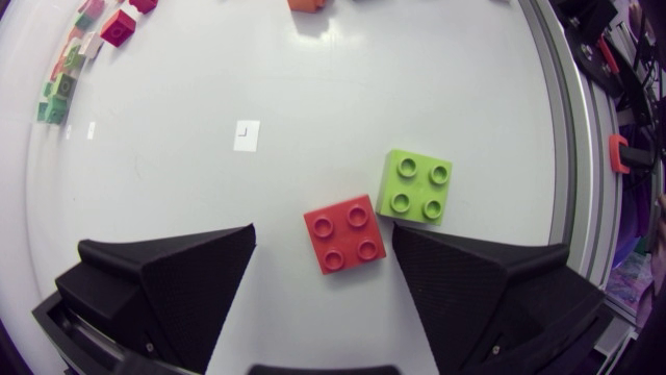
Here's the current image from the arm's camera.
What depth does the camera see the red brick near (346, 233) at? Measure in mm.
The depth is 104 mm.

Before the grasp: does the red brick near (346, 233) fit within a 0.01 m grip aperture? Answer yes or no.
No.

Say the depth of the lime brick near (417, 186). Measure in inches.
That's 4.0 in.

